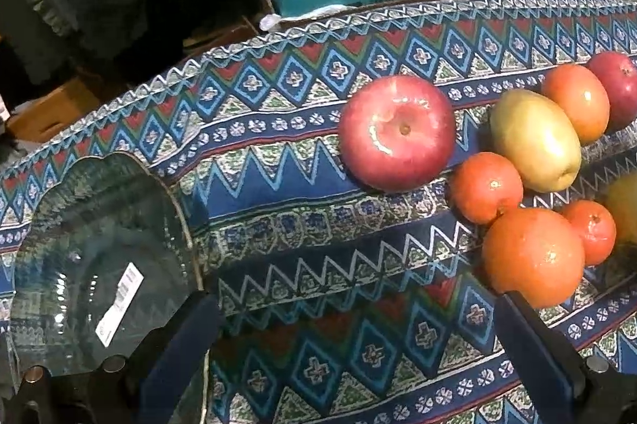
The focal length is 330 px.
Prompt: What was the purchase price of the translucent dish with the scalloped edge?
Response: The purchase price of the dish cannot be determined from the photograph.

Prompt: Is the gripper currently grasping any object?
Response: No, the gripper's fingers are open and do not appear to be holding anything.

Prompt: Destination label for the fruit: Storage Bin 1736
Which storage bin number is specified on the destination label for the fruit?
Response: The destination label specifies storage bin 1736.

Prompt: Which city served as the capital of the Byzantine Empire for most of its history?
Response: Constantinople served as the capital of the Byzantine Empire for most of its history.

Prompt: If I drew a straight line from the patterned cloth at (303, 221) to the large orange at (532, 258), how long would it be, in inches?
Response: 5.3

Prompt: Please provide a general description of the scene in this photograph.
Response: The photograph shows a table covered with a patterned cloth featuring diamonds and zigzag lines. Several pieces of fruit in red, orange and yellow tones are gathered mainly toward the right, while a dark, translucent dish with a scalloped edge and a white sticker rests on the left. Two dark gripper fingers are visible along the lower part of the view.

